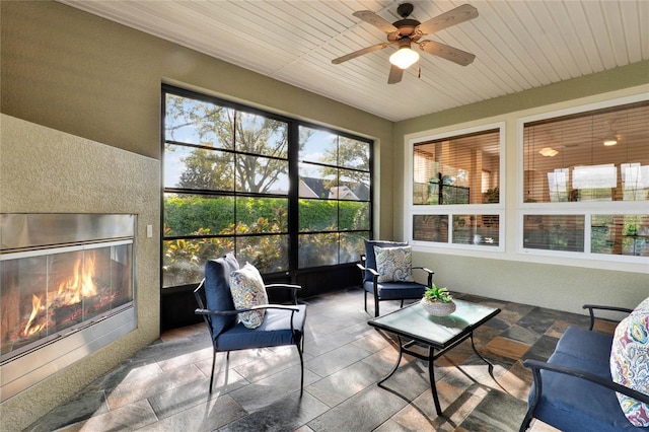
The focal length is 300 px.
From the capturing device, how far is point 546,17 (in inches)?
108

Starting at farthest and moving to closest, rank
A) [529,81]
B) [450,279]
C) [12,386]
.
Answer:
[450,279]
[529,81]
[12,386]

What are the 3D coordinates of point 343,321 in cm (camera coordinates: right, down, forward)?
(22, 127, 363)

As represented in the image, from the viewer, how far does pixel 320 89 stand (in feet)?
14.6

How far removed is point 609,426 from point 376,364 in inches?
61.4

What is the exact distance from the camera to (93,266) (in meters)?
2.44

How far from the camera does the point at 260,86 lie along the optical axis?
393 cm

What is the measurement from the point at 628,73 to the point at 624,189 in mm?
1385

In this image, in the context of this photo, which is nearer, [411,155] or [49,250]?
[49,250]

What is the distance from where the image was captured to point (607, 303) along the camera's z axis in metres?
3.70

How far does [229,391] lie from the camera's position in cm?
222

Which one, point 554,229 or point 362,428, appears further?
point 554,229

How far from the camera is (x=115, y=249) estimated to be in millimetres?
2646

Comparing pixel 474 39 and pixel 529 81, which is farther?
pixel 529 81

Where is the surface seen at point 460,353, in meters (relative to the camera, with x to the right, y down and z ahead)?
(1.26, 1.27, 2.81)

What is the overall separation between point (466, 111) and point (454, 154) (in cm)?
71

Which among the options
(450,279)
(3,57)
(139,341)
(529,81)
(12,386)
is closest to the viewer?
(12,386)

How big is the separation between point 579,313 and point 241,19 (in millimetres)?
5214

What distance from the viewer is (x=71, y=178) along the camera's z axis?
217cm

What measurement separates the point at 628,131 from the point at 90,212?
5749mm

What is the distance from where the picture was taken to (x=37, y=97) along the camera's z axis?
8.00 ft

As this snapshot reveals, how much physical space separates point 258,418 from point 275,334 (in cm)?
53

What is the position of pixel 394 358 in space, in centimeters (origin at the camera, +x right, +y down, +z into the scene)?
(64, 128, 274)
